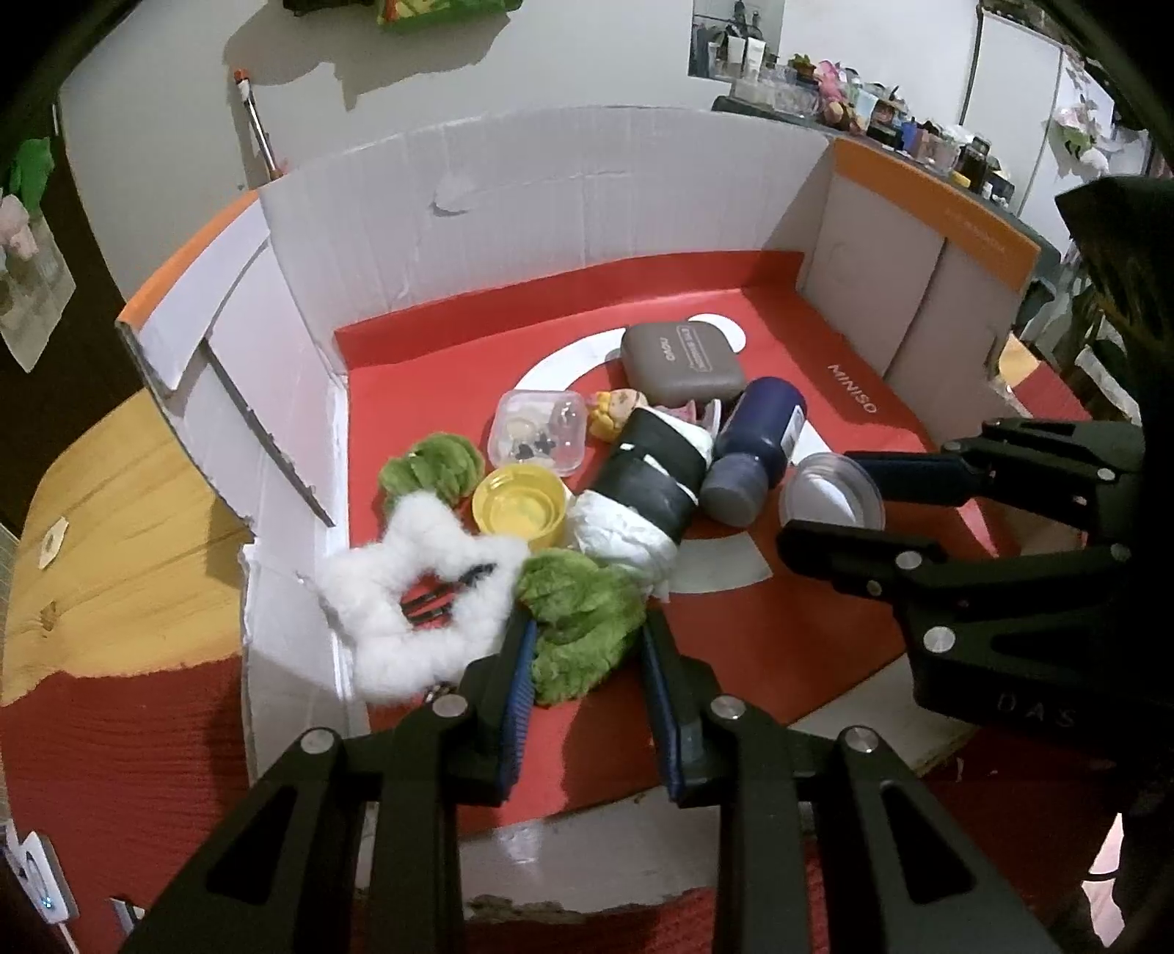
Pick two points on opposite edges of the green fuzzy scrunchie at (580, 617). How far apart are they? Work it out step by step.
Physical size ≈ 3.5 cm
Edges: (574, 551), (596, 685)
Size in pixels = √((596 - 574)² + (685 - 551)²) = 136 px
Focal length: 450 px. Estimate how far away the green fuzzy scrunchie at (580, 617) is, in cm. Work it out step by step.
Distance = focal length × physical size / size in pixels = 450 × 3.5 / 136 = 11.6 cm
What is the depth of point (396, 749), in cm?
6.4
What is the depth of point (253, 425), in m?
0.102
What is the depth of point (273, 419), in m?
0.113
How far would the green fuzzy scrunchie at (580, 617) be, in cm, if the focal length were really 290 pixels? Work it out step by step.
Distance = focal length × physical size / size in pixels = 290 × 3.5 / 136 = 7.5 cm
